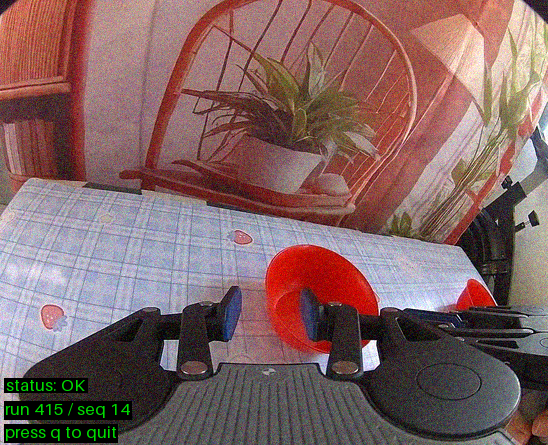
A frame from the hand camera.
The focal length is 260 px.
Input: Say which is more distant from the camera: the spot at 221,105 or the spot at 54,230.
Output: spot at 221,105
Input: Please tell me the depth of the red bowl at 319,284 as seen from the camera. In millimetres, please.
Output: 242
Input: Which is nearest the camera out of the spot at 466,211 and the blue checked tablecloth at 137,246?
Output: blue checked tablecloth at 137,246
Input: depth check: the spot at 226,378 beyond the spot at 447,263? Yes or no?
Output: no
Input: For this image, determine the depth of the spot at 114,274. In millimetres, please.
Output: 195
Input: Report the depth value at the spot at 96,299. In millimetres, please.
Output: 173
